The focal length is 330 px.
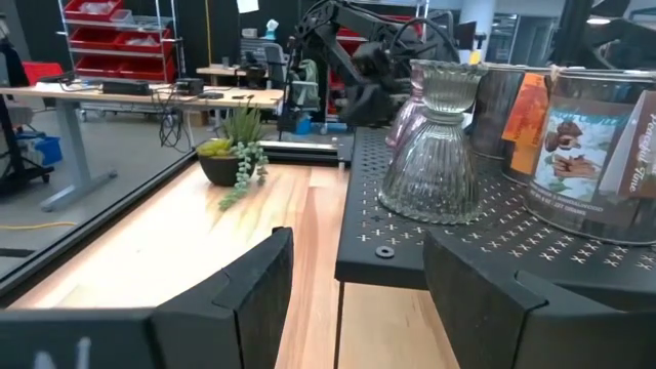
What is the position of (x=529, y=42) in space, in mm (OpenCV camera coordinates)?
(2303, -1688, 3810)

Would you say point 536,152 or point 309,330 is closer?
point 536,152

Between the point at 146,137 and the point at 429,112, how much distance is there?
14.135ft

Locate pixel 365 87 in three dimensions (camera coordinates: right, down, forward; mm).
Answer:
(58, -168, 556)

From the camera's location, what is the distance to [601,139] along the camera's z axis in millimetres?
173

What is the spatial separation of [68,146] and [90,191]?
36.1 cm

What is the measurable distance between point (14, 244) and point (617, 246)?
2625mm

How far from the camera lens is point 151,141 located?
3.711 metres

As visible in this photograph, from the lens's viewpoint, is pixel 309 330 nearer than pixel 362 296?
Yes

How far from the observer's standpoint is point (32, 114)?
2.529 m

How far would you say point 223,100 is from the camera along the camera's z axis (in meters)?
1.933

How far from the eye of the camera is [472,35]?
11.292 ft

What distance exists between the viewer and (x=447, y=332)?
3.54 inches

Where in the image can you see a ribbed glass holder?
(431,144)

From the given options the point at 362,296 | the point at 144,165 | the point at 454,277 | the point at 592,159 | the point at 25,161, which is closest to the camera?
the point at 454,277

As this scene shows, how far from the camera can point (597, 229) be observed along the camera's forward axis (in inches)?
7.24

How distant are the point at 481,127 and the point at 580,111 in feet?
0.596

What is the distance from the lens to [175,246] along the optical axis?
400 mm
